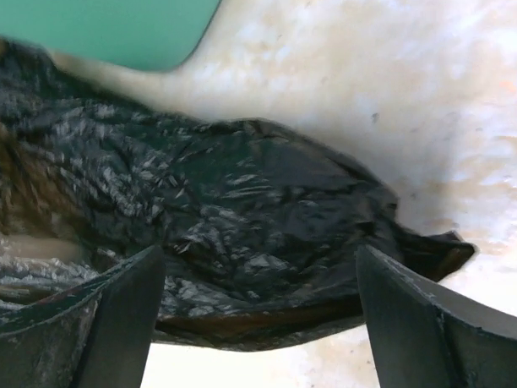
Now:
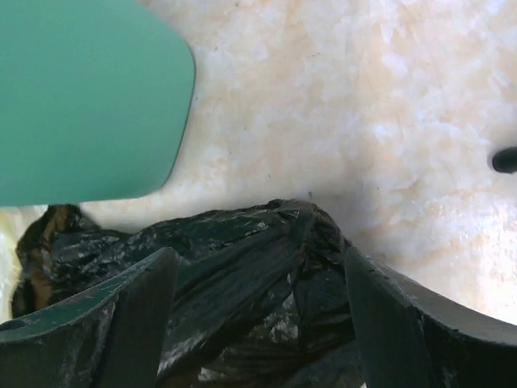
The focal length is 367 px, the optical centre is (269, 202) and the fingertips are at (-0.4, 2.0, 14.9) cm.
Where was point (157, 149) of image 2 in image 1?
[182, 12]
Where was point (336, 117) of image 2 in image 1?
[446, 10]
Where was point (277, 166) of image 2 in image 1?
[339, 66]
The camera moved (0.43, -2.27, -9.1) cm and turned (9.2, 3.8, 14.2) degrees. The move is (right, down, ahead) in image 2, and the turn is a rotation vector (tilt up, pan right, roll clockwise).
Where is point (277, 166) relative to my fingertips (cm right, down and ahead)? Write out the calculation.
In image 1: (339, 66)
Lens distortion: small
Without the rotation = (339, 66) rotated by (-9.2, -3.8, -14.2) degrees = (285, 121)
Shift in y = 121 − 166 = -45 px
Pixels from centre = 121 − 202 = -81 px
Depth = (focal length × move down − pixels from centre × move ahead) ÷ shift = (367 × (-2.27) − (-81) × (-9.1)) ÷ (-45) = (-833.09 − 737.1) ÷ (-45) = -1570.19 ÷ (-45) = 34.9 cm
Right of the camera = (x − centre x) × depth ÷ focal length = (277 − 269) × 34.9 ÷ 367 = 0.8 cm
Down from the camera = (y − centre y) × depth ÷ focal length = (166 − 202) × 34.9 ÷ 367 = -3.4 cm
Offset = (right, down, depth) − fingertips = (0.8, -3.4, 34.9) − (-0.4, 2.0, 14.9) = (1.2, -5.4, 20.0) cm
Between the fingers? no
